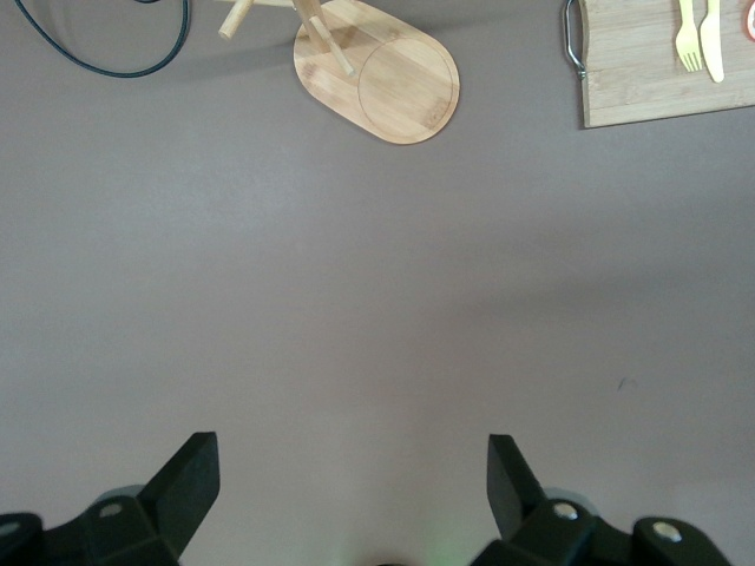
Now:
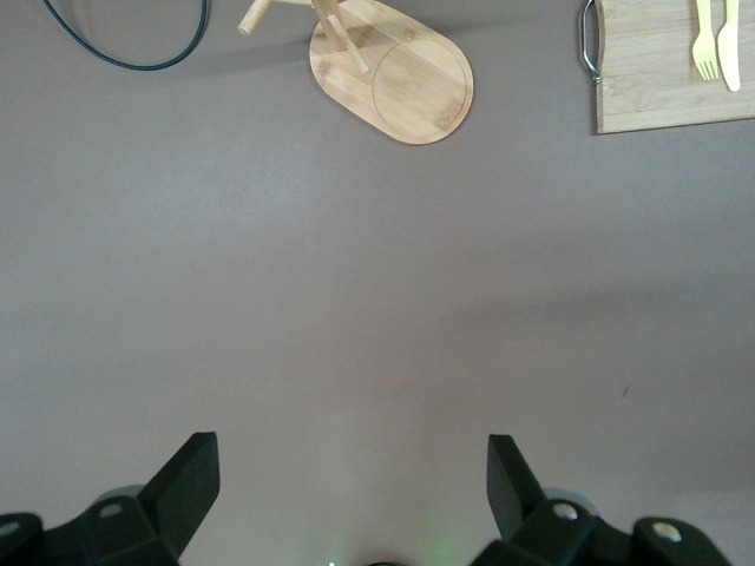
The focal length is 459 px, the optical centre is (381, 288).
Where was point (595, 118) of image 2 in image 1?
[581, 113]
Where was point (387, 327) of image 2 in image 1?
[381, 328]
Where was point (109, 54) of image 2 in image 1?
[90, 62]
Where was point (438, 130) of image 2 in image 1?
[425, 129]
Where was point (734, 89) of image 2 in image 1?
[718, 79]
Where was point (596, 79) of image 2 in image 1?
[581, 74]
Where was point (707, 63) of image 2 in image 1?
[690, 54]
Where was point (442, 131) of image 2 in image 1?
[430, 130]
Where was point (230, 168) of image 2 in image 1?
[217, 173]
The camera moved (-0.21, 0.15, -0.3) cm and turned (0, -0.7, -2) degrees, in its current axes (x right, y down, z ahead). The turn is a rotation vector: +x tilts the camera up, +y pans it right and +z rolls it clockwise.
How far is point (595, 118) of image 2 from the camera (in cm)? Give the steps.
Match in image 1: (581, 113)
Lens distortion: small
Without the rotation = (581, 113) rotated by (0, 0.7, 2) degrees = (594, 119)
Parallax in x = 594 - 595 = -1 px, too small to triangulate
Estimated depth ≈ 58.7 cm
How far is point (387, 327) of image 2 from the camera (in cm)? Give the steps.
Match in image 1: (381, 328)
Lens distortion: small
Without the rotation = (381, 328) rotated by (0, 0.7, 2) degrees = (385, 328)
Parallax in x = 385 - 387 = -2 px, too small to triangulate
Estimated depth ≈ 64.4 cm
